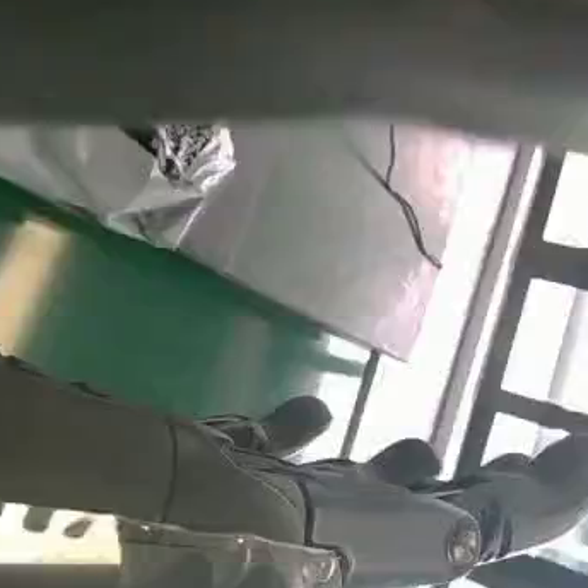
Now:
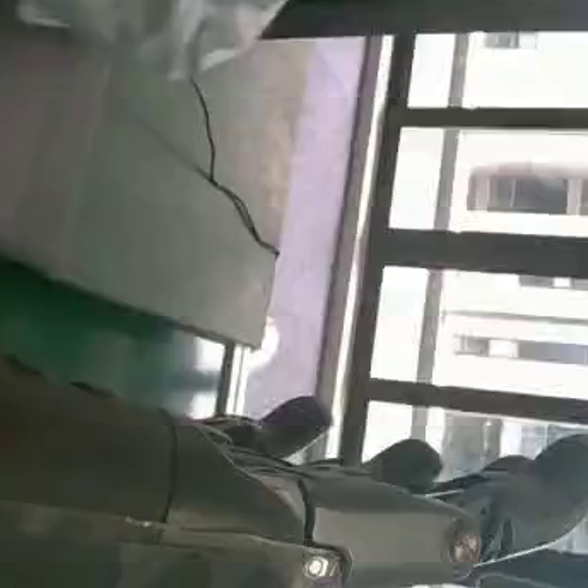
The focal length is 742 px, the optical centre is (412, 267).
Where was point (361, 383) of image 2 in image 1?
[490, 396]
